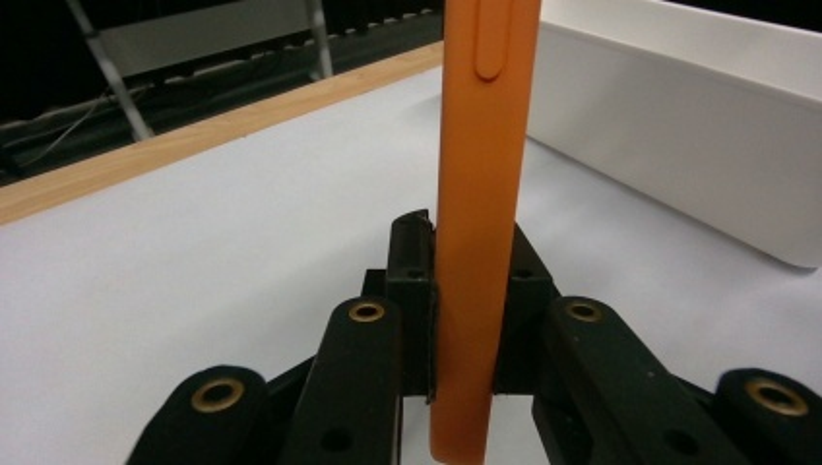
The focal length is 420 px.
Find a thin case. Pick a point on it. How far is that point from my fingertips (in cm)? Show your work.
Where the fingertips would meet: pixel (446, 260), depth ≈ 11.4 cm
Thin case: pixel (479, 194), depth ≈ 6.8 cm
Ahead = object depth − fingertip depth = 6.8 − 11.4 = -4.6 cm
Right of the fingertips ≈ 0.2 cm
Down from the fingertips ≈ -1.4 cm
Total distance = √(ahead² + right² + down²) = √((-4.6)² + 0.2² + (-1.4)²) = 4.8 cm
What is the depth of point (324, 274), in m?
0.251
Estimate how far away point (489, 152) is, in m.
0.065
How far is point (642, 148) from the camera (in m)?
0.275
